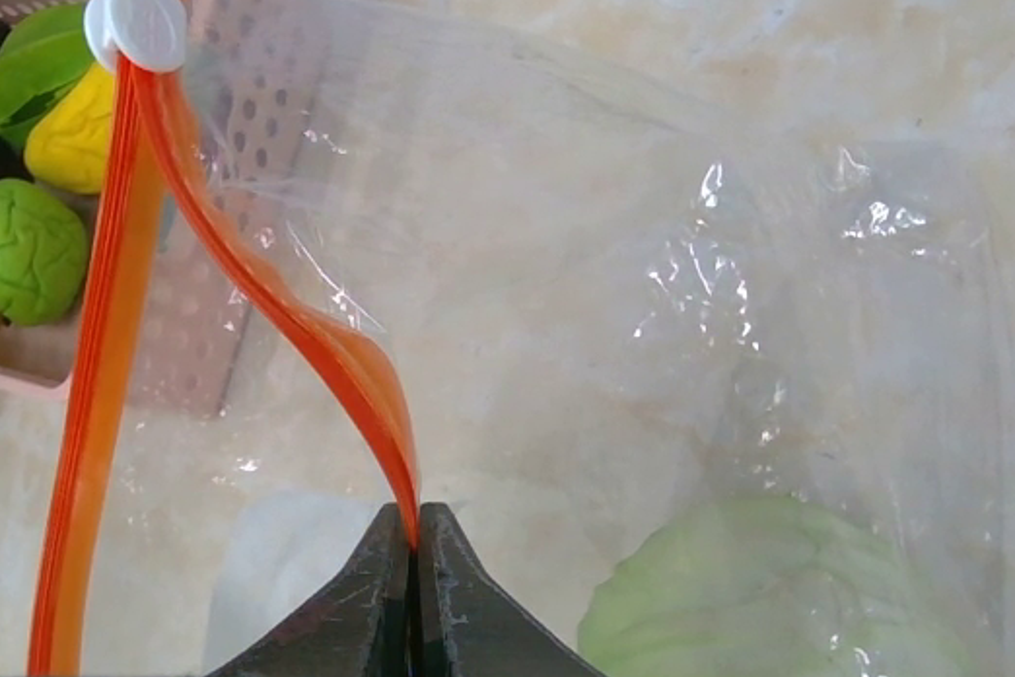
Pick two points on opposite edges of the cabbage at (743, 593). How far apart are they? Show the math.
Actual span ≈ 9.9 cm
Opposite edges: (595, 590), (931, 598)
Apparent span = √((931 - 595)² + (598 - 590)²) = 336 px
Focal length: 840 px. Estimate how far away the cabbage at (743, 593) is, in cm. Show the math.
Distance from the camera = focal length × actual span / apparent span = 840 × 9.9 / 336 = 24.8 cm
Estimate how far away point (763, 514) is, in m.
0.263
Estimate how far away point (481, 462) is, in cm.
31.3
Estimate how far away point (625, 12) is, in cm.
32.6
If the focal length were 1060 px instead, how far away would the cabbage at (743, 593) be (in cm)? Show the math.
Distance from the camera = focal length × actual span / apparent span = 1060 × 9.9 / 336 = 31.2 cm
